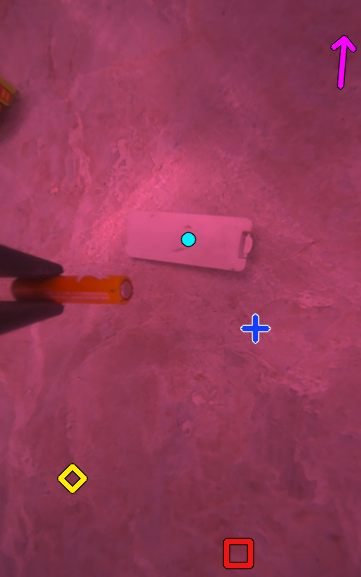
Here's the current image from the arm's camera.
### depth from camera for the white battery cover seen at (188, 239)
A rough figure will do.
about 12 centimeters

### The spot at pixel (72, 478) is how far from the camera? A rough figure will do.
about 15 centimeters

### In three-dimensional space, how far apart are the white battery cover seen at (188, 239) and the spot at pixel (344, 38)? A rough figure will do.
about 11 centimeters

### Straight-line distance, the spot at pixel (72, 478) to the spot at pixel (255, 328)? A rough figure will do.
about 14 centimeters

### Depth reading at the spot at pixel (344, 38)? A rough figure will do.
about 11 centimeters

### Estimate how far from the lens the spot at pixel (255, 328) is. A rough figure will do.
about 12 centimeters

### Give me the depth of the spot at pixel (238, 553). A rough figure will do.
about 13 centimeters

